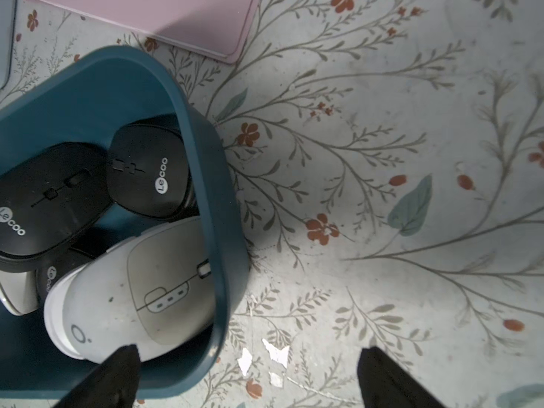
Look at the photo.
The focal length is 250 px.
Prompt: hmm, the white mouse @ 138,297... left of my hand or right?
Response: Left, I think.

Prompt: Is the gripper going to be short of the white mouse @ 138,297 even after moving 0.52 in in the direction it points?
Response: Yes.

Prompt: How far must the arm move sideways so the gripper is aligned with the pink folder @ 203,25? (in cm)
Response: Roughly 3.5 cm to the left for the pink folder @ 203,25.

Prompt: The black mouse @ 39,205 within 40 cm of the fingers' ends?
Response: Yes.

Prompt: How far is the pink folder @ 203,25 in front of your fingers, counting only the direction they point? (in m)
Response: Estimated 0.150 m.

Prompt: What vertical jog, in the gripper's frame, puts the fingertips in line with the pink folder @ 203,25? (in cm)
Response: In the gripper frame, the vertical correction needed to align with the pink folder @ 203,25 is 12.0 cm up.

